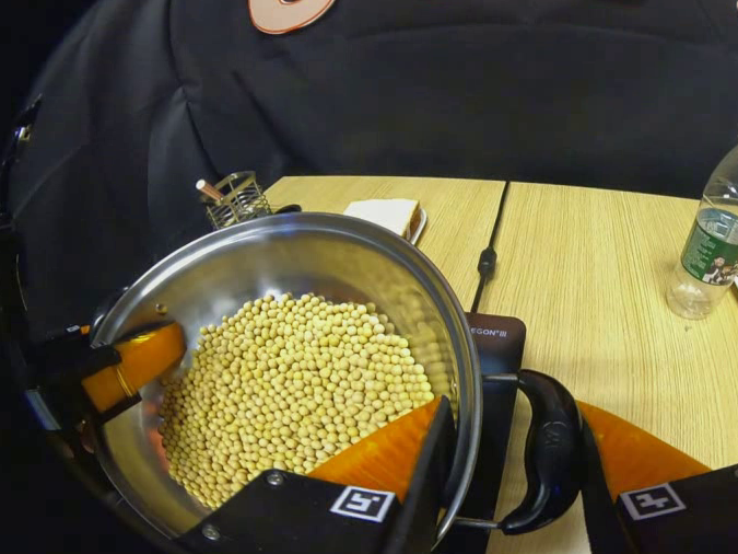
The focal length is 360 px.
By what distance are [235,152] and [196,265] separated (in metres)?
0.664

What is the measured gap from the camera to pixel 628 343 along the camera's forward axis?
25.1 cm

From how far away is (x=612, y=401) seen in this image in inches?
8.56

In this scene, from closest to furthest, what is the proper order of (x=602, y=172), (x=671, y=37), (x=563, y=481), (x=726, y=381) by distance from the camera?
(x=563, y=481), (x=726, y=381), (x=671, y=37), (x=602, y=172)

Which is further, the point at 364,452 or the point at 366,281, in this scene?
the point at 366,281

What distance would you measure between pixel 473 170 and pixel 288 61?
17.99 inches

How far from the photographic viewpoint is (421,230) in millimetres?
459

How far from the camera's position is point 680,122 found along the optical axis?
34.1 cm

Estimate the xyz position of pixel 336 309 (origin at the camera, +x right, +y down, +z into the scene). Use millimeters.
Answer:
(-23, 24, 246)

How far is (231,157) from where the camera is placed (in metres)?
0.816

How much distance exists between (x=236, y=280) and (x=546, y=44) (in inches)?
20.23

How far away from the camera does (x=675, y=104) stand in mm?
328

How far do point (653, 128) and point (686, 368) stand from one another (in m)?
0.425

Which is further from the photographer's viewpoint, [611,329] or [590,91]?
[590,91]

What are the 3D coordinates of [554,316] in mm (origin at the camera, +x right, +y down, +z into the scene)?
(172, 43, 303)

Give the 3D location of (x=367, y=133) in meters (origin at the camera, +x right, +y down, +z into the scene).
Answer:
(-0.018, -0.303, 0.636)

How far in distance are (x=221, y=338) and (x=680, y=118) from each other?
0.652 meters

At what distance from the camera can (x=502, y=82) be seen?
0.450m

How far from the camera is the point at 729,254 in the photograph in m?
0.171

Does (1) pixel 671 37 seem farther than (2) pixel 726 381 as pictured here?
Yes

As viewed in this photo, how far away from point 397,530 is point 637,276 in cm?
37.4

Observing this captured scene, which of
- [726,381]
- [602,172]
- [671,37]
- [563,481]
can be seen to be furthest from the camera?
[602,172]

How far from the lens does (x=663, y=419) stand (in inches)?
7.30
